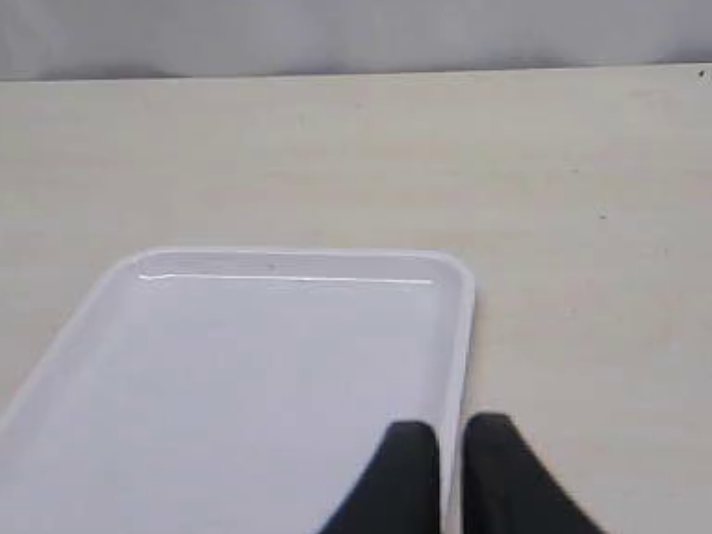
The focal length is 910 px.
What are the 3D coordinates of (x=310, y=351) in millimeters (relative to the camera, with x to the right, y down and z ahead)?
(-22, 41, 446)

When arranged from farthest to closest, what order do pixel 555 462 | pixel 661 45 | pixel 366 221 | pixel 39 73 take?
pixel 39 73, pixel 661 45, pixel 366 221, pixel 555 462

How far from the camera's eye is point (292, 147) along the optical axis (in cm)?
63.0

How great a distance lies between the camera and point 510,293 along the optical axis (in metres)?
0.464

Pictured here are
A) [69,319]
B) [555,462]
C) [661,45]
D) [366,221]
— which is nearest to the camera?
[555,462]

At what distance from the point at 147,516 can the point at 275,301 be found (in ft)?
0.475

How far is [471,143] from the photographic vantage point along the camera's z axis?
0.614 m

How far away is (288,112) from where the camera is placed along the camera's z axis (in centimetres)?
68.1

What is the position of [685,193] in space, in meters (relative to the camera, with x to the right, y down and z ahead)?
(0.195, -0.043, 0.531)

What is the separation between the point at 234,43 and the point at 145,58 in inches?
3.05

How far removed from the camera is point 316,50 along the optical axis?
0.766 m

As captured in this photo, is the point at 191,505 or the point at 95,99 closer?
the point at 191,505

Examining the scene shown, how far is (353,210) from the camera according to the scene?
55.2 centimetres

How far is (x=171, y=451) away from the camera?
39.9 centimetres

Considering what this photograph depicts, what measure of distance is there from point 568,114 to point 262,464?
0.368m

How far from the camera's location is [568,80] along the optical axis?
688 mm

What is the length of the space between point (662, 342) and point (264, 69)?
465 mm

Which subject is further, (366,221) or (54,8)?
(54,8)

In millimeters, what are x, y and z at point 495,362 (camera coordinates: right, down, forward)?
(65, 44, 421)

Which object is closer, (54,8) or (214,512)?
(214,512)

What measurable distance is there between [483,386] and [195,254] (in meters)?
0.189

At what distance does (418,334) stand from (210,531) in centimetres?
14.1

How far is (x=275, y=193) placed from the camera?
1.891ft
